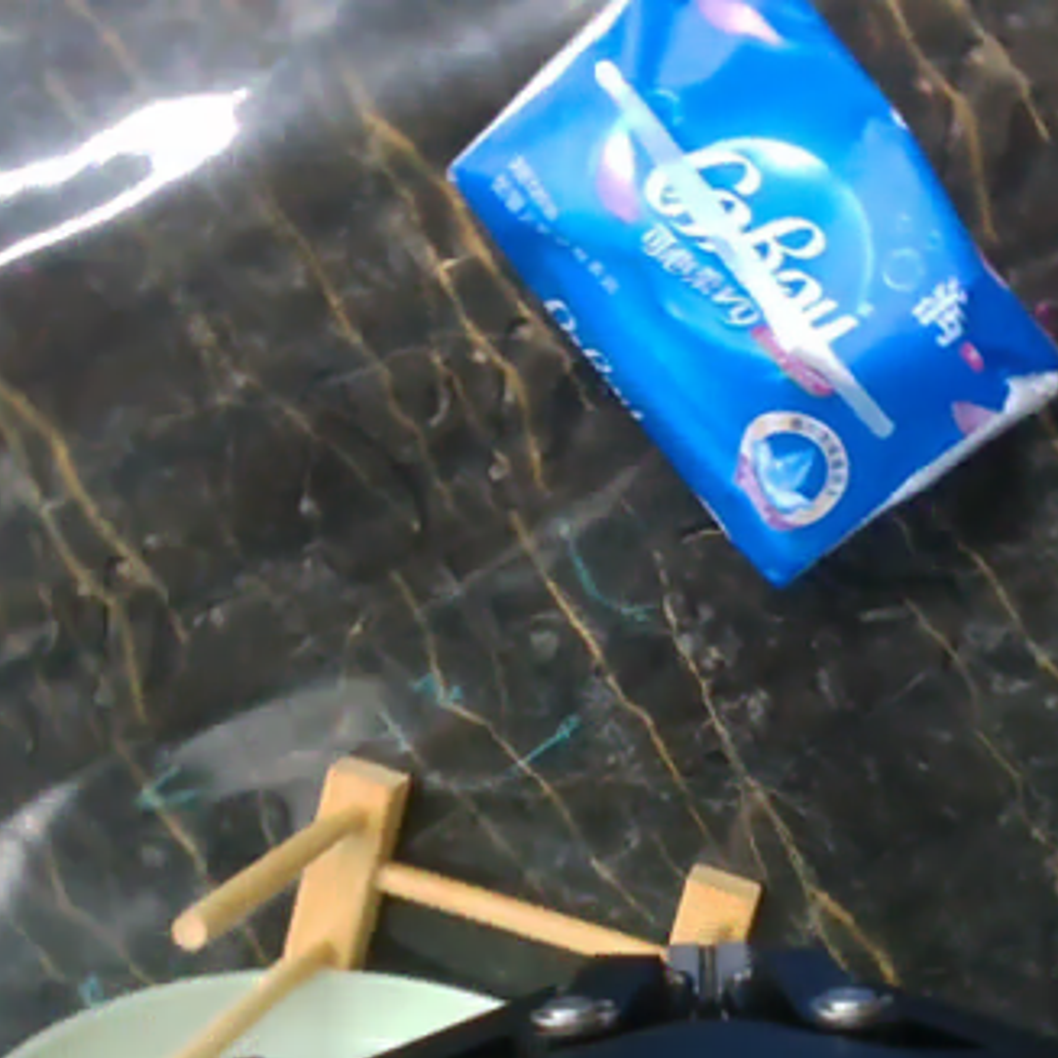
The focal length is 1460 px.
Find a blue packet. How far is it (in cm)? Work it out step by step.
Pixel: (700, 189)
Opposite edges: (600, 370), (914, 142)
Apparent span = √((914 - 600)² + (370 - 142)²) = 388 px
Physical span ≈ 10.0 cm
Depth = focal length · physical span / apparent span = 1460 · 10.0 / 388 = 37.6 cm
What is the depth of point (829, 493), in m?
0.374
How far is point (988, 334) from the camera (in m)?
0.363
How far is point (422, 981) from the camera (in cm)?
45.5
